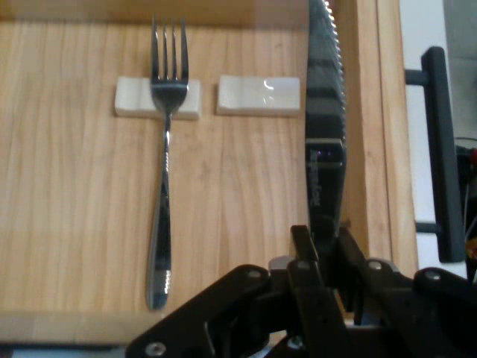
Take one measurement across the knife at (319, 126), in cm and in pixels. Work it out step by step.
Physical size: about 1.4 cm
Edge pixels: (305, 126), (345, 126)
Size in the image = 345 - 305 = 40 px
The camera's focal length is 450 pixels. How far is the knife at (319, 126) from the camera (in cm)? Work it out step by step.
Distance from the camera = focal length * physical size / size in the image = 450 * 1.4 / 40 = 15.8 cm
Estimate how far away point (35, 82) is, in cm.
41.8
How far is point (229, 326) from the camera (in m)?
0.122
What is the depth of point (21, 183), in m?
0.396
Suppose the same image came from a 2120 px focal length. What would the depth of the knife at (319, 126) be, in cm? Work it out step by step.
Distance from the camera = focal length * physical size / size in the image = 2120 * 1.4 / 40 = 74.2 cm
